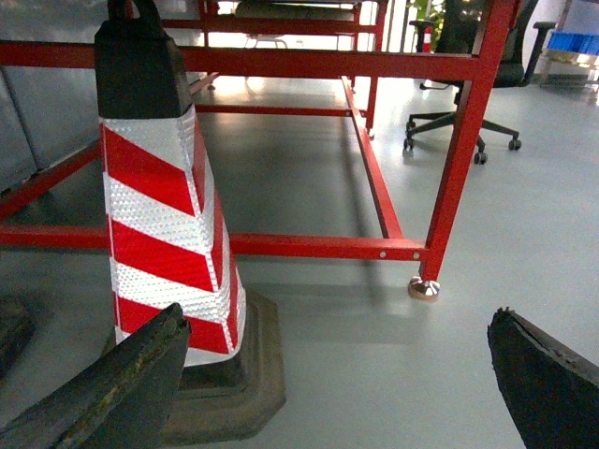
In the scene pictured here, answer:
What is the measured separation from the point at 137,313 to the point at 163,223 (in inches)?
6.46

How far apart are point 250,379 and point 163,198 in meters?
0.383

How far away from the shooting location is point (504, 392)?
0.092m

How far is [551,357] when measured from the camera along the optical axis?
8.1 cm

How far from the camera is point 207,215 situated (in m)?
0.556

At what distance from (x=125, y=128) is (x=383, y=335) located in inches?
25.98

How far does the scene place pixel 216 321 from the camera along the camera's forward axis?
23.98 inches

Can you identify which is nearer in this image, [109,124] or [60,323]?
[109,124]

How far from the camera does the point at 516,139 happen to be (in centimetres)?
196.7

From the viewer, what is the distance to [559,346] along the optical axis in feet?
0.281

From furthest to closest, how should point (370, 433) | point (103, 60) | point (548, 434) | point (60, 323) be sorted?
point (60, 323)
point (370, 433)
point (103, 60)
point (548, 434)

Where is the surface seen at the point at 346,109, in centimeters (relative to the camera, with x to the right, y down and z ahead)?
(24.0, -73.1, 225.1)

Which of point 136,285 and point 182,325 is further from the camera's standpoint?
point 136,285

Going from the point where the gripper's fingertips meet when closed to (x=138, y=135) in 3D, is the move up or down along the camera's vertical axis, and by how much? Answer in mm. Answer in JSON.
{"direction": "up", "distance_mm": 147}

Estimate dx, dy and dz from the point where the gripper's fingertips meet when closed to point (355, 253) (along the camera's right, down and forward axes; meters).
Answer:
(0.108, 0.031, 0.804)

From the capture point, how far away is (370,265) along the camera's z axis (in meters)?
1.073

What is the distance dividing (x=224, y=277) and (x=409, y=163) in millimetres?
1389

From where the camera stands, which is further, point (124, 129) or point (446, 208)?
point (446, 208)

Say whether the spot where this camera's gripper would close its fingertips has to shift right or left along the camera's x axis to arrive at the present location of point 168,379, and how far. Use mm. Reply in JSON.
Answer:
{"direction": "left", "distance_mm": 39}

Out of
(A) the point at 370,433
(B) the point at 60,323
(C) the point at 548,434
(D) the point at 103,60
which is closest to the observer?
(C) the point at 548,434

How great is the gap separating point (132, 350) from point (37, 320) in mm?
991

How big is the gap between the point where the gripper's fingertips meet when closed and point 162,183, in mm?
466

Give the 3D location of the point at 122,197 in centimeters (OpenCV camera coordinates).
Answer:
(-25.4, -4.6, 51.4)

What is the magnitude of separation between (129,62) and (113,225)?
0.721 ft

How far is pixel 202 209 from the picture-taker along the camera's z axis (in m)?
0.540

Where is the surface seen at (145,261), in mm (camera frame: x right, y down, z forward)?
(-239, 45, 555)

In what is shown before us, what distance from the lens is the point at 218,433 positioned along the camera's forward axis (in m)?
0.633
